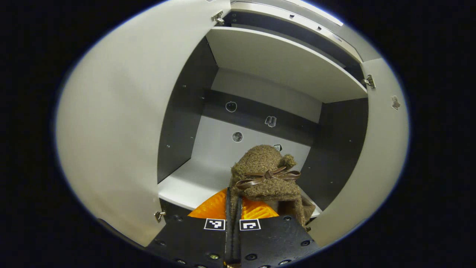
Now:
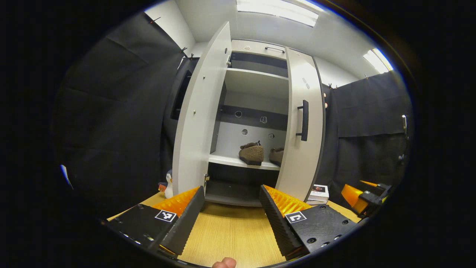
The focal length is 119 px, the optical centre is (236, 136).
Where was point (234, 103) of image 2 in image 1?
[226, 88]
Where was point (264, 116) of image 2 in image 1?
[273, 116]
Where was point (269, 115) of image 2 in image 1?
[280, 115]
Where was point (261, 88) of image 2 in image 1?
[276, 69]
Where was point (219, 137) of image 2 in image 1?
[196, 140]
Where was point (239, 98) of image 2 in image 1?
[236, 82]
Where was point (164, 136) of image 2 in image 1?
hidden
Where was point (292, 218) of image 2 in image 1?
on the gripper
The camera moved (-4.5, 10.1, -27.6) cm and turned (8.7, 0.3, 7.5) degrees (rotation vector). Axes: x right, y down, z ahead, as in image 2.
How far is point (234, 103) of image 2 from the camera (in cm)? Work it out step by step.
In image 1: (226, 88)
Lens distortion: too large to triangulate
Depth by eye ≈ 71.7 cm
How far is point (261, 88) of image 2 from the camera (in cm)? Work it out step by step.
In image 1: (276, 69)
Lens distortion: too large to triangulate
Depth by eye ≈ 61.8 cm
